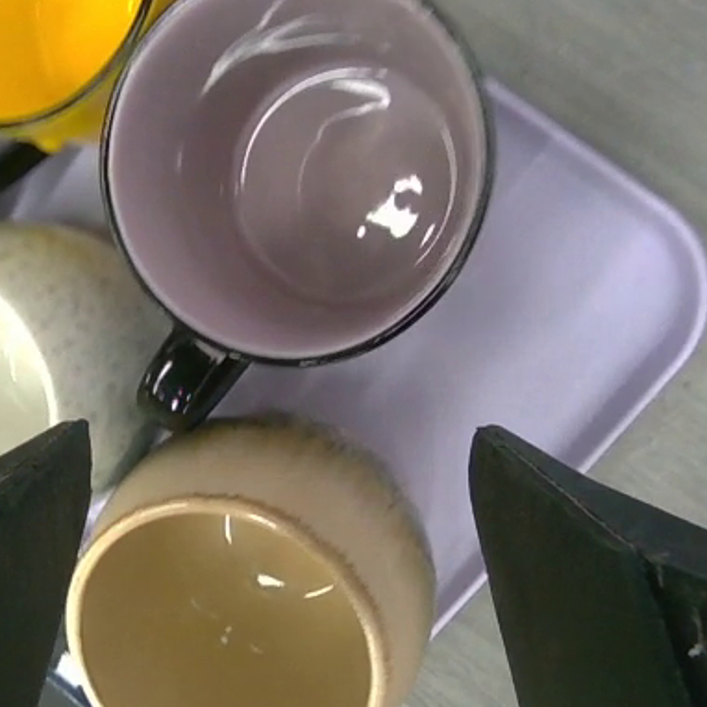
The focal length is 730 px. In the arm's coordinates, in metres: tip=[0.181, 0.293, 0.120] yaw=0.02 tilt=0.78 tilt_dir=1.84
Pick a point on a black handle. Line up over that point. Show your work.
Black handle: at (189, 376)
Where the gripper would land: (355, 365)
Offset right in the image ≈ -0.031 m
Offset up in the image ≈ 0.008 m
Image right, in the arm's axes = (cos(yaw), sin(yaw)) = (cos(0.02), sin(0.02)) = (1.000, 0.020)
Image up, in the arm's axes = (-sin(yaw), cos(yaw)) = (-0.020, 1.000)
Move = offset right · image right + offset up · image up = -0.031 · (1.000, 0.020) + 0.008 · (-0.020, 1.000) = (-0.031, 0.007) m
New position = tip + move = (0.181, 0.293) + (-0.031, 0.007) = (0.150, 0.300) m
Length of the move = √((-0.031)² + 0.007²) = 0.032 m
Lined up already (within 0.02 m)? 0.032 ≥ 0.02, so no
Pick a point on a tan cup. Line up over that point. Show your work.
Tan cup: at (250, 598)
Where the gripper would land: (355, 365)
Offset right in the image ≈ -0.031 m
Offset up in the image ≈ -0.076 m
Image right, in the arm's axes = (cos(yaw), sin(yaw)) = (cos(0.02), sin(0.02)) = (1.000, 0.020)
Image up, in the arm's axes = (-sin(yaw), cos(yaw)) = (-0.020, 1.000)
Move = offset right · image right + offset up · image up = -0.031 · (1.000, 0.020) + (-0.076) · (-0.020, 1.000) = (-0.029, -0.077) m
New position = tip + move = (0.181, 0.293) + (-0.029, -0.077) = (0.152, 0.216) m
Length of the move = √((-0.029)² + (-0.077)²) = 0.082 m
Lined up already (within 0.02 m)? 0.082 ≥ 0.02, so no
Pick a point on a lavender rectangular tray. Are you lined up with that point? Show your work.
Lavender rectangular tray: at (576, 311)
Where the gripper would land: (355, 365)
Offset right in the image ≈ 0.071 m
Offset up in the image ≈ 0.021 m
Image right, in the arm's axes = (cos(yaw), sin(yaw)) = (cos(0.02), sin(0.02)) = (1.000, 0.020)
Image up, in the arm's axes = (-sin(yaw), cos(yaw)) = (-0.020, 1.000)
Move = offset right · image right + offset up · image up = 0.071 · (1.000, 0.020) + 0.021 · (-0.020, 1.000) = (0.071, 0.022) m
New position = tip + move = (0.181, 0.293) + (0.071, 0.022) = (0.252, 0.315) m
Length of the move = √(0.071² + 0.022²) = 0.074 m
Lined up (within 0.02 m)? 0.074 ≥ 0.02, so no
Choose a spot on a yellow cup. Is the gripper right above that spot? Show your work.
Yellow cup: at (4, 10)
Where the gripper would land: (355, 365)
Offset right in the image ≈ -0.102 m
Offset up in the image ≈ 0.113 m
Image right, in the arm's axes = (cos(yaw), sin(yaw)) = (cos(0.02), sin(0.02)) = (1.000, 0.020)
Image up, in the arm's axes = (-sin(yaw), cos(yaw)) = (-0.020, 1.000)
Move = offset right · image right + offset up · image up = -0.102 · (1.000, 0.020) + 0.113 · (-0.020, 1.000) = (-0.104, 0.111) m
New position = tip + move = (0.181, 0.293) + (-0.104, 0.111) = (0.077, 0.404) m
Length of the move = √((-0.104)² + 0.111²) = 0.152 m
Lined up (within 0.02 m)? 0.152 ≥ 0.02, so no
